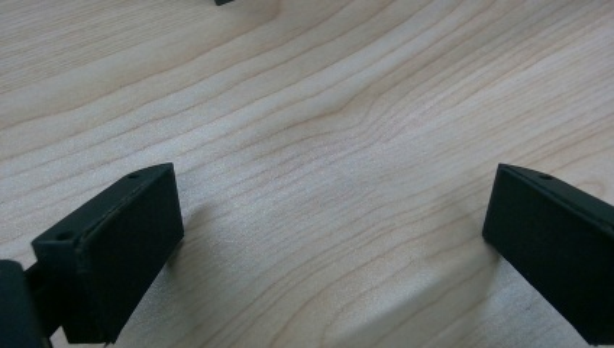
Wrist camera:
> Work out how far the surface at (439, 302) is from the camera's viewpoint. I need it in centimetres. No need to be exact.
The depth is 11 centimetres.
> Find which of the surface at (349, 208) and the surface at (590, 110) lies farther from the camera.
I'd go with the surface at (590, 110).
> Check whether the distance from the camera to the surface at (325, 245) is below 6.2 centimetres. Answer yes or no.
no
